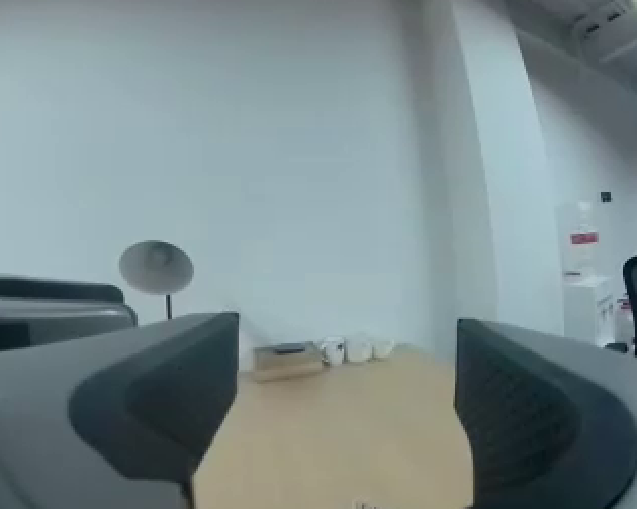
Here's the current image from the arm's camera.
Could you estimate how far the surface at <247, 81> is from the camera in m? 1.058 m.
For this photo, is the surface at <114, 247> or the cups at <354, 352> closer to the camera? The surface at <114, 247>.
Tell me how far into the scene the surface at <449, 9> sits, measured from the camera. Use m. 1.118 m.
